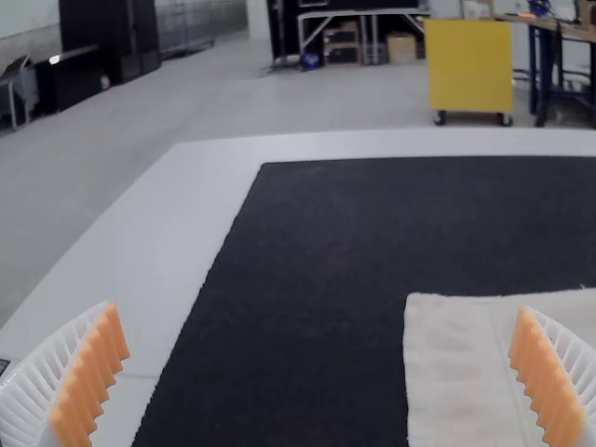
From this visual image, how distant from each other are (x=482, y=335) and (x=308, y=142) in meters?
0.66

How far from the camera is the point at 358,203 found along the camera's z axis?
71.6cm

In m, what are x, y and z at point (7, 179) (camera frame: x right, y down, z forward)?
(-2.655, -0.453, 3.553)

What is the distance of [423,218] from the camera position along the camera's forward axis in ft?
2.16

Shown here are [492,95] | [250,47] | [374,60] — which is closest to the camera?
[492,95]

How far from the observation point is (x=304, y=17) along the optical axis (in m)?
6.11

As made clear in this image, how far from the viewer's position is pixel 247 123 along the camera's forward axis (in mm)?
4031

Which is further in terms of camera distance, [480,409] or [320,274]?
[320,274]

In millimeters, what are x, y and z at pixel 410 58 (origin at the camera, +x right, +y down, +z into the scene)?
(1120, -2198, 6072)

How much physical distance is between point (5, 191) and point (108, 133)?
4.157 ft

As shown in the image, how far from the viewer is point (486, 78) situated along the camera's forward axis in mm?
3476

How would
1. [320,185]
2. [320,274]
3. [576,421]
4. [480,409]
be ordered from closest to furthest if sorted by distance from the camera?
[576,421] → [480,409] → [320,274] → [320,185]

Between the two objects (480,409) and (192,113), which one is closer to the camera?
(480,409)

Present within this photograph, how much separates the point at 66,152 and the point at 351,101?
2.60 metres

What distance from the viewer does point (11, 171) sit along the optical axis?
12.188 ft

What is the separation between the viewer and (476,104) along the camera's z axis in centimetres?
358.1

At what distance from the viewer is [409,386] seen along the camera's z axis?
38.4 cm

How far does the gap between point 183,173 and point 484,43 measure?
123.00 inches

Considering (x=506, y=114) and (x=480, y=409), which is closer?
(x=480, y=409)

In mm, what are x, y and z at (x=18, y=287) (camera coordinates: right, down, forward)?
(-1436, 258, 2017)

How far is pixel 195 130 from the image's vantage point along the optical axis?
4.01 m

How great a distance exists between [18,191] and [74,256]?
10.773 feet

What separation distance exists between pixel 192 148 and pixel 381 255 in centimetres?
61.1
